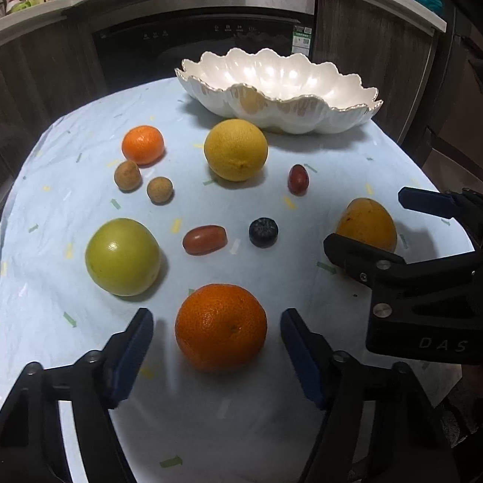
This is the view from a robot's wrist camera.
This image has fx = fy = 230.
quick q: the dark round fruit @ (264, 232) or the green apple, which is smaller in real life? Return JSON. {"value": "dark round fruit"}
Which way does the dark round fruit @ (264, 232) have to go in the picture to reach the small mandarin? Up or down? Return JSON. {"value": "up"}
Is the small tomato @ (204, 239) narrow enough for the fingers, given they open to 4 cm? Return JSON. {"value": true}
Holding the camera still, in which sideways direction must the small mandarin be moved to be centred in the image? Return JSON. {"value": "right"}
